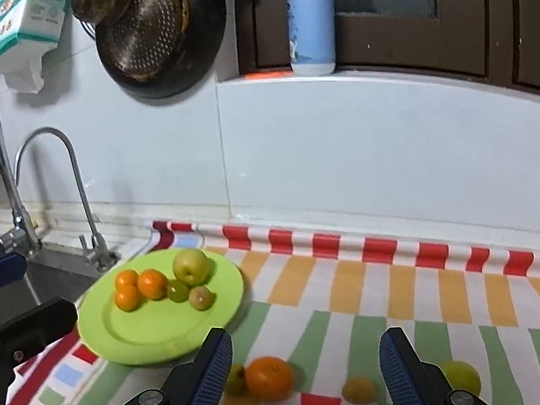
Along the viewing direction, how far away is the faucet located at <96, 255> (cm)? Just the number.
46.7
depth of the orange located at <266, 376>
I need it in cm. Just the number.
26.0
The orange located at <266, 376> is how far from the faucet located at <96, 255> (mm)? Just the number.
386
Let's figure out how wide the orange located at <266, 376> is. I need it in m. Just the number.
0.041
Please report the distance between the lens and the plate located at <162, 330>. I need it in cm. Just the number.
34.4
